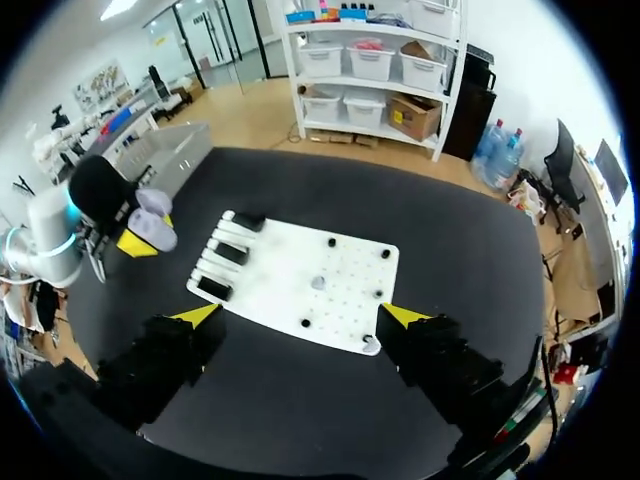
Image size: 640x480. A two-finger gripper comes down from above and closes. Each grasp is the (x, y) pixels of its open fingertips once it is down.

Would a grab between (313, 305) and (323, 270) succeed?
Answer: Yes

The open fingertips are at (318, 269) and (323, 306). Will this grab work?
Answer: Yes

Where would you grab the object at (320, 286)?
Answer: [[305, 291], [332, 285]]

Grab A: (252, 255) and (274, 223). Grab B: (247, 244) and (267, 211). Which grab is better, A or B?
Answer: B

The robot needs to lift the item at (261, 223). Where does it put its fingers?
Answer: [[243, 239], [257, 212]]

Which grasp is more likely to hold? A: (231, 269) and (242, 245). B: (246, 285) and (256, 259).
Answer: A

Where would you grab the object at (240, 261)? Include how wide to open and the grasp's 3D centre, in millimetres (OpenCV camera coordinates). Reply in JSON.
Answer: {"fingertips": [[229, 268], [241, 245]], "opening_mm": 41, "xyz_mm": [-109, 36, 306]}

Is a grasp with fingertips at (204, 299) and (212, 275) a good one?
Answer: Yes

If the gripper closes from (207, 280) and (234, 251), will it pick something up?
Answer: No

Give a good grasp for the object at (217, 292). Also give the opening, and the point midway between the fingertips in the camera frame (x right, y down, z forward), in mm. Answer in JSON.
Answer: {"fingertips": [[214, 305], [225, 279]], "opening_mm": 42, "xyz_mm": [-126, 84, 277]}

